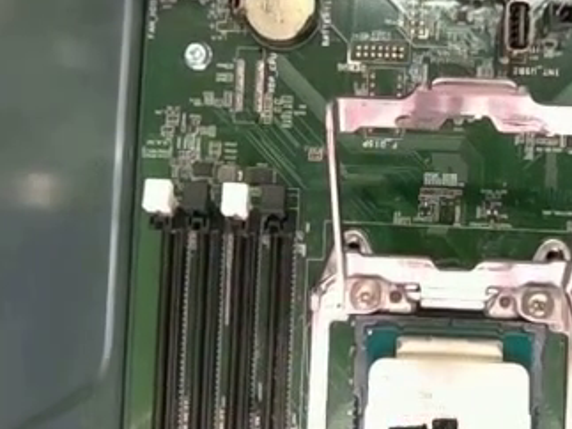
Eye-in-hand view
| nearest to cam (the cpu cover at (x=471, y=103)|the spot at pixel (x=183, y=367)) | The cpu cover at (x=471, y=103). |
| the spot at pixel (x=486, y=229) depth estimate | 19 cm. |
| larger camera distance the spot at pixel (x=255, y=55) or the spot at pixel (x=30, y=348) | The spot at pixel (x=255, y=55). |
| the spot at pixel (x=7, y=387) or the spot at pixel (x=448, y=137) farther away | The spot at pixel (x=448, y=137). |
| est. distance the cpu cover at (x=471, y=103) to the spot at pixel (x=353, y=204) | 6 cm. |
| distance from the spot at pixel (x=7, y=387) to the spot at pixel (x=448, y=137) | 12 cm. |
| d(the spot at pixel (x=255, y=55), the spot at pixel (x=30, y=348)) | 9 cm. |
